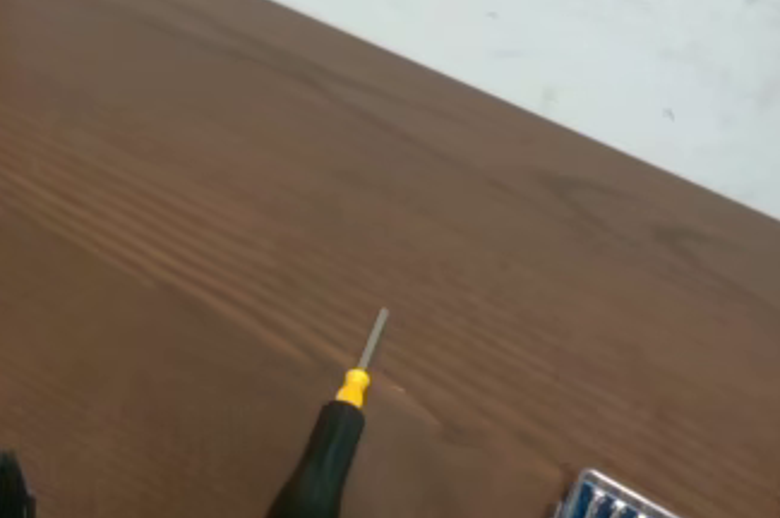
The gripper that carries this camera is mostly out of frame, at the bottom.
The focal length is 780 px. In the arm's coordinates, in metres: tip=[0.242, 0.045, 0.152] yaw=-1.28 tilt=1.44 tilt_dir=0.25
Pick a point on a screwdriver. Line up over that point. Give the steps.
Screwdriver: pixel (306, 507)
Spot straight below the gripper: below the picture
Offset right in the picture ≈ 0.010 m
Offset up in the picture ≈ 0.102 m
Picture right, in the arm's axes = (cos(yaw), sin(yaw)) = (cos(-1.28), sin(-1.28)) = (0.287, -0.958)
Picture up, in the arm's axes = (-sin(yaw), cos(yaw)) = (0.958, 0.287)
Move = offset right · picture right + offset up · picture up = 0.010 · (0.287, -0.958) + 0.102 · (0.958, 0.287) = (0.101, 0.020) m
Goal = tip + move = (0.242, 0.045) + (0.101, 0.020) = (0.343, 0.065) m
Length of the move = √(0.101² + 0.020²) = 0.103 m
Lined up already (within 0.02 m)? 0.103 ≥ 0.02, so no
